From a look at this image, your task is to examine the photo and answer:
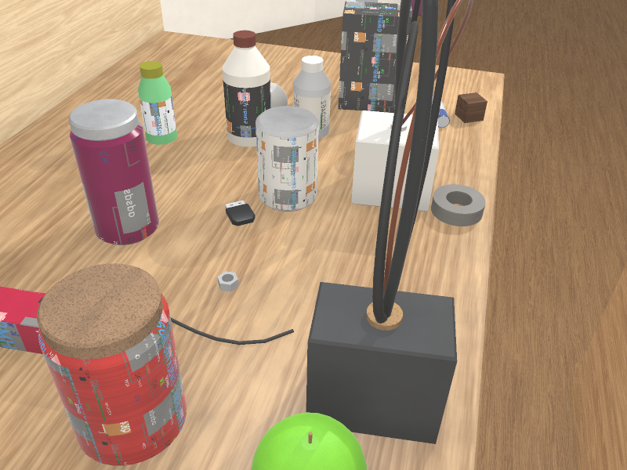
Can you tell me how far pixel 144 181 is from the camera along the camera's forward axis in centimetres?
64.7

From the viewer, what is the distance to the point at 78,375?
39.4 cm

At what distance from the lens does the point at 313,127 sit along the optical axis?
0.684m

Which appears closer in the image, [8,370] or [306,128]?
[8,370]

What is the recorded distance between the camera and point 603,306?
173.7cm

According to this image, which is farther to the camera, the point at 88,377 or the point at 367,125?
the point at 367,125

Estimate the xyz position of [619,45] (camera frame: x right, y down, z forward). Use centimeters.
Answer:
(174.8, -108.1, 340.6)

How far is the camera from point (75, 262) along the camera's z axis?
2.146 feet

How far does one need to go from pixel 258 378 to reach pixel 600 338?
107.4cm

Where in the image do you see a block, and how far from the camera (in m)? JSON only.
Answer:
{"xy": [470, 107], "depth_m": 0.917}

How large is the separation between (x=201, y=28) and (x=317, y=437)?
10.377 ft

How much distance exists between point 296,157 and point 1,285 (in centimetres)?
34.4

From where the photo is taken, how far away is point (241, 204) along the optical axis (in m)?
0.732

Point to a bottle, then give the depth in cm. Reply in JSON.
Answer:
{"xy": [245, 88], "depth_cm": 80.5}

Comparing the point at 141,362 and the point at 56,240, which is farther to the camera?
the point at 56,240

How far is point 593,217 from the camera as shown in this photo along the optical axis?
6.842 ft

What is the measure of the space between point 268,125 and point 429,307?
1.042 feet

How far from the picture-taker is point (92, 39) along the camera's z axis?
1.011m

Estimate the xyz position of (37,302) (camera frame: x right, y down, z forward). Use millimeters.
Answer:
(-255, 63, 551)
